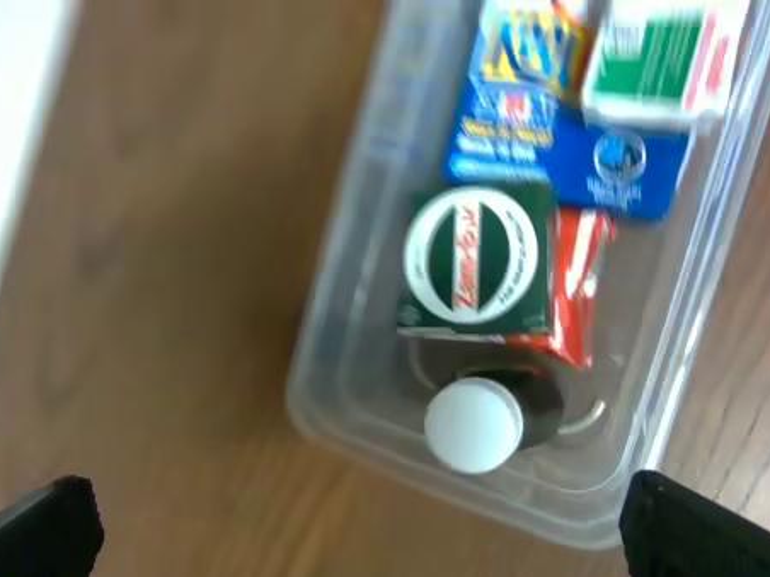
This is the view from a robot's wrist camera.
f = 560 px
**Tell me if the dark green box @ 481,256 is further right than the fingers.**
yes

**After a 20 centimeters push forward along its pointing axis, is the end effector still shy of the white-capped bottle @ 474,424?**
no

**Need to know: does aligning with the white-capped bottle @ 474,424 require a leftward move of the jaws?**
no

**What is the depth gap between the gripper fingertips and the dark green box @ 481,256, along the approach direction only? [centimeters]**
14.2 centimeters

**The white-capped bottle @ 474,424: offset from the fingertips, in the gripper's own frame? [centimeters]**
right by 4.2 centimeters, then down by 4.0 centimeters, then forward by 7.3 centimeters

